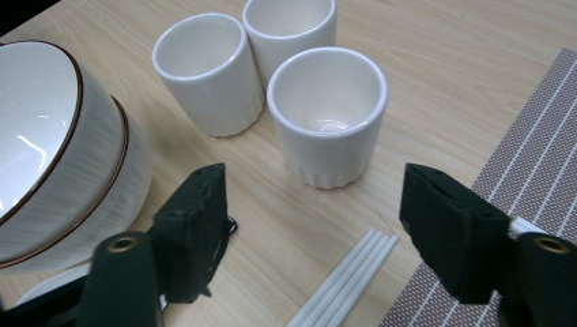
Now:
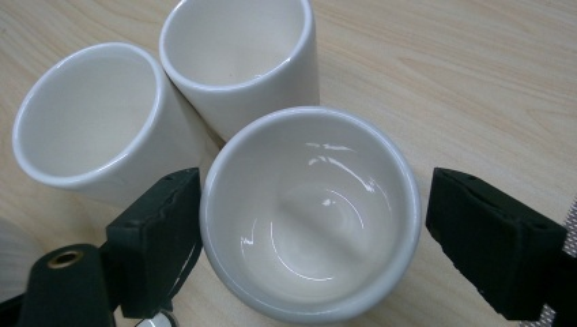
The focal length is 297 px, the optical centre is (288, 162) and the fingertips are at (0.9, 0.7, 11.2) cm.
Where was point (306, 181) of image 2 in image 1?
[327, 105]
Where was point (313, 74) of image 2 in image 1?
[333, 38]
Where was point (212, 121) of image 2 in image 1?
[265, 69]
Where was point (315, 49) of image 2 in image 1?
[335, 25]
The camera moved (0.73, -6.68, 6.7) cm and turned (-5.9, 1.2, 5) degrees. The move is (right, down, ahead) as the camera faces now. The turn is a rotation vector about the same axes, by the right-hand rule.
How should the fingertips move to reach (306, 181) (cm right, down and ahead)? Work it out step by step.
Match in image 1: (327, 105)
Lens distortion: small
Corrected for the turn = (327, 105) rotated by (5.9, -1.2, -5) degrees = (315, 70)
Parallax in y = 70 − 181 = -111 px
Pixels from centre = 70 − 162 = -92 px
Depth = (focal length × move down − pixels from centre × move ahead) ÷ parallax = (297 × (-6.68) − (-92) × 6.7) ÷ (-111) = (-1983.96 − (-616.4)) ÷ (-111) = -1367.56 ÷ (-111) = 12.3 cm
Right of the camera = (x − centre x) × depth ÷ focal length = (306 − 288) × 12.3 ÷ 297 = 0.7 cm
Down from the camera = (y − centre y) × depth ÷ focal length = (181 − 162) × 12.3 ÷ 297 = 0.8 cm
Offset = (right, down, depth) − fingertips = (0.7, 0.8, 12.3) − (0.9, 0.7, 11.2) = (-0.2, 0.1, 1.1) cm
Between the fingers? maybe
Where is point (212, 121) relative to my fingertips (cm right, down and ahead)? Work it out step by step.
Match in image 1: (265, 69)
Lens distortion: small
Corrected for the turn = (265, 69) rotated by (5.9, -1.2, -5) degrees = (248, 37)
Parallax in y = 37 − 121 = -84 px
Pixels from centre = 37 − 162 = -125 px
Depth = (focal length × move down − pixels from centre × move ahead) ÷ parallax = (297 × (-6.68) − (-125) × 6.7) ÷ (-84) = (-1983.96 − (-837.5)) ÷ (-84) = -1146.46 ÷ (-84) = 13.6 cm
Right of the camera = (x − centre x) × depth ÷ focal length = (212 − 288) × 13.6 ÷ 297 = -3.5 cm
Down from the camera = (y − centre y) × depth ÷ focal length = (121 − 162) × 13.6 ÷ 297 = -1.9 cm
Offset = (right, down, depth) − fingertips = (-3.5, -1.9, 13.6) − (0.9, 0.7, 11.2) = (-4.4, -2.6, 2.4) cm
Between the fingers? no
